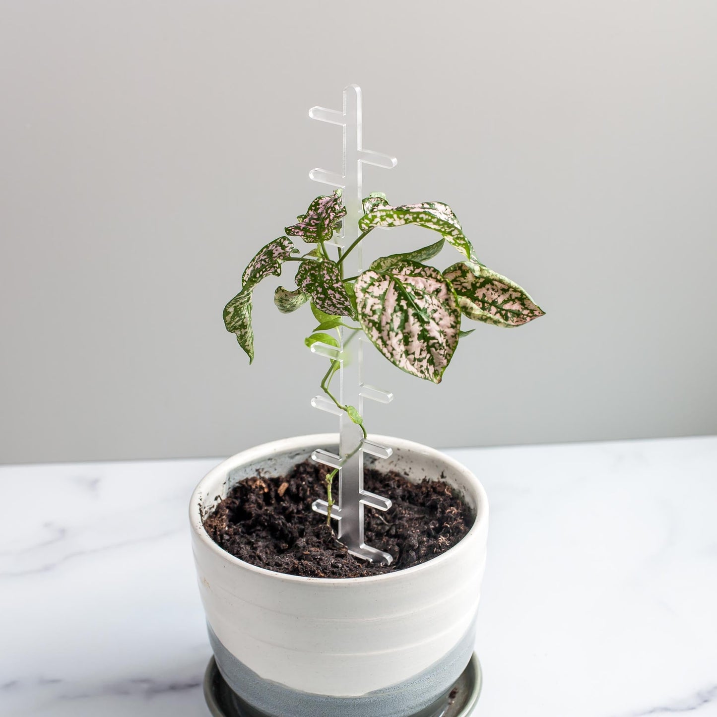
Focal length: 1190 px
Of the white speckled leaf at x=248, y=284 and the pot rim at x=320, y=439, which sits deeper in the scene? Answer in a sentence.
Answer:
Between the pot rim at x=320, y=439 and the white speckled leaf at x=248, y=284, the one that lies farther from the camera is the pot rim.
